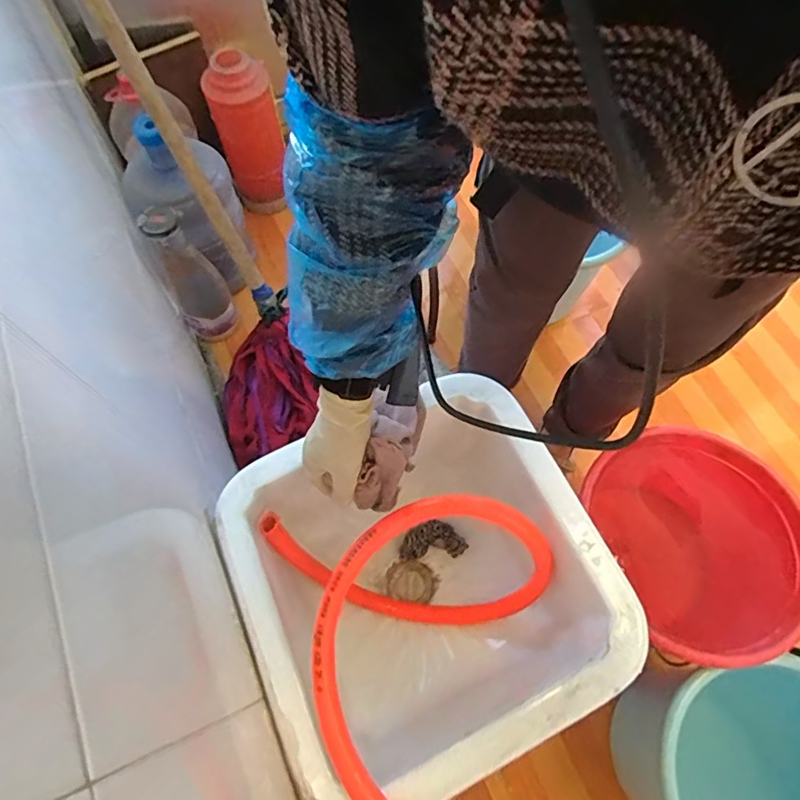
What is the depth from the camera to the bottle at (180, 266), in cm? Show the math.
Edge pixels: (151, 208), (225, 335)
True size parallel to the image plane ≈ 28.0 cm
Size in the image = √((225 - 151)² + (335 - 208)²) = 147 px
Focal length ≈ 520 px
Distance from the camera = focal length × true size / size in the image = 520 × 28.0 / 147 = 99.0 cm
